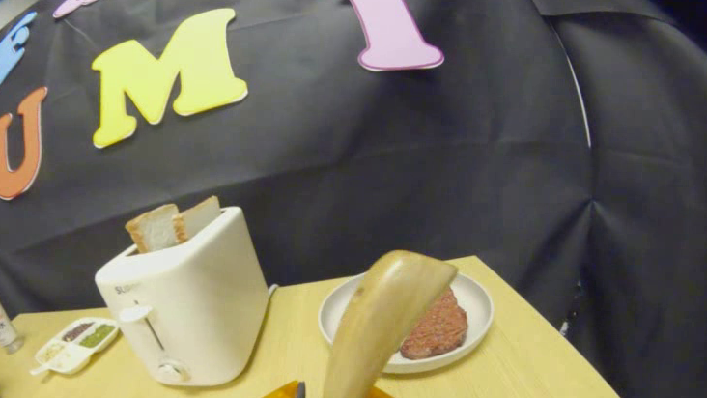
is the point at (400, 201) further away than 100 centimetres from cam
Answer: no
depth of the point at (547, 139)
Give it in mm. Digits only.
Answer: 569
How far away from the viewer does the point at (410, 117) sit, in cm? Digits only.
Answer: 54.5
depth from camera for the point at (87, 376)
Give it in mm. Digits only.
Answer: 239
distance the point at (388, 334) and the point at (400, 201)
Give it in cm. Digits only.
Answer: 48.4
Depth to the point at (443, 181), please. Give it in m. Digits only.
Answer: 0.567
